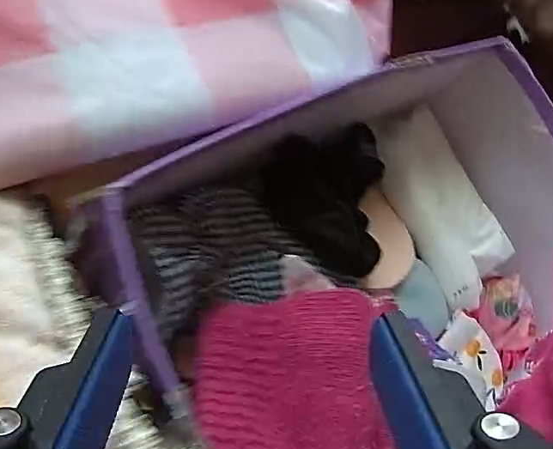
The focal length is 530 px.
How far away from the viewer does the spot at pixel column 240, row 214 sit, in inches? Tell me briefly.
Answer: Roughly 10.2 inches.
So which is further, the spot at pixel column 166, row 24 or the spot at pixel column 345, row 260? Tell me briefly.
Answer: The spot at pixel column 345, row 260 is more distant.
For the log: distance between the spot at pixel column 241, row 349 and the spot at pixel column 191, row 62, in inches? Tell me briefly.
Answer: ~4.9 inches
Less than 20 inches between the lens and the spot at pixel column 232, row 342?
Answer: yes
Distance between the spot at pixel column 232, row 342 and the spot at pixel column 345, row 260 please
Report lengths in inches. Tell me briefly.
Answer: ~3.4 inches
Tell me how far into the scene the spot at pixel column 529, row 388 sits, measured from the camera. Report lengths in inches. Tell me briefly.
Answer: 8.2 inches.
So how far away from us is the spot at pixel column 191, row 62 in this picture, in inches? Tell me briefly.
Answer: About 8.6 inches from the camera.
